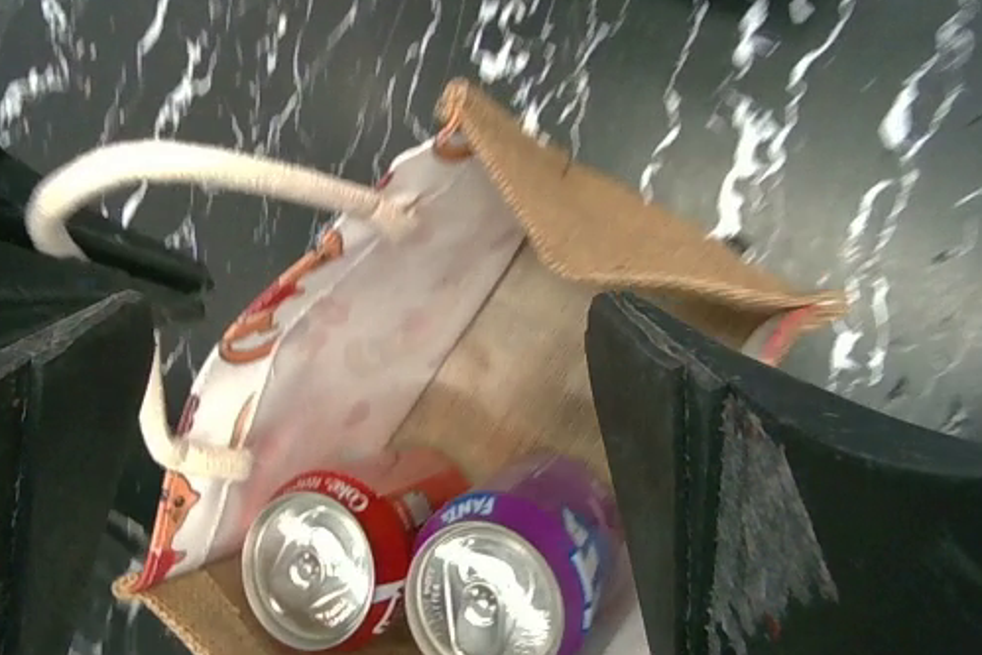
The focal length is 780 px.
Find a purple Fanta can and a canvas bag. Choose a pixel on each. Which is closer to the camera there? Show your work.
Purple Fanta can: pixel (514, 565), depth ≈ 25.2 cm
Canvas bag: pixel (431, 319), depth ≈ 35.1 cm
Compare the depths: 25.2 < 35.1
Answer: purple Fanta can
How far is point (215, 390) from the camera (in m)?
0.272
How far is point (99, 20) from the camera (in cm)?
50.3
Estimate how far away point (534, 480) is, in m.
0.299
